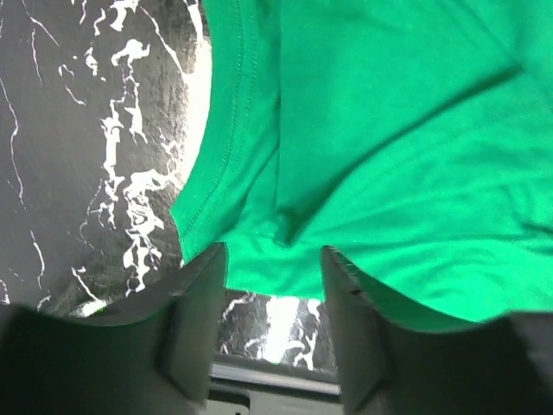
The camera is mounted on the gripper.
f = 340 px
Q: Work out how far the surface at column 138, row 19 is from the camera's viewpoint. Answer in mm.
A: Approx. 179 mm.
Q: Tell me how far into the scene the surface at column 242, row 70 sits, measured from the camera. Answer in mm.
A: Approx. 185 mm.
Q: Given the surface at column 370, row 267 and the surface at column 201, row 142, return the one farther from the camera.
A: The surface at column 370, row 267.
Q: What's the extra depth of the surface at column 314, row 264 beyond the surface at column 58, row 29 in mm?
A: Approx. 57 mm.
